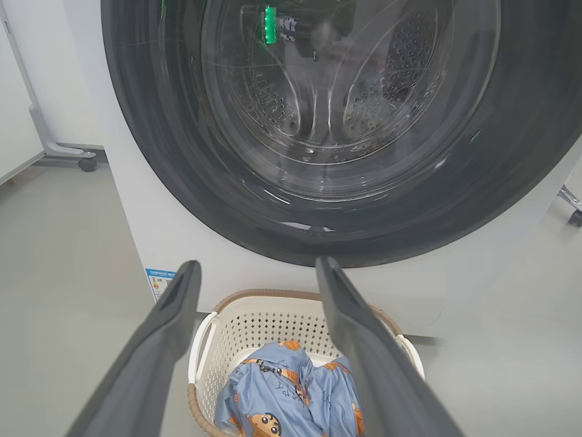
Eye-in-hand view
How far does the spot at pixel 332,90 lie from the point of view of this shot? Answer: Depth: 38.4 cm.
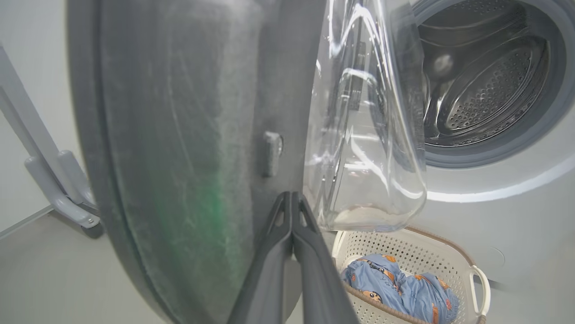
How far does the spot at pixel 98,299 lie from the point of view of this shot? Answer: Depth: 52.1 cm.
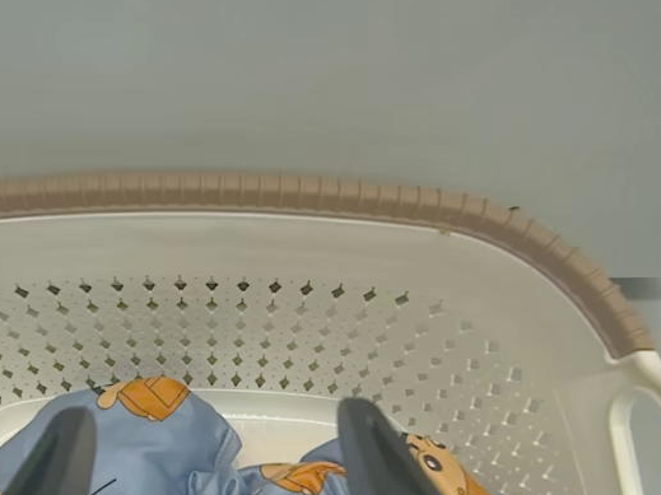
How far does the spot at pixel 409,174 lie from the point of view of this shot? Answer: Depth: 25.0 cm.
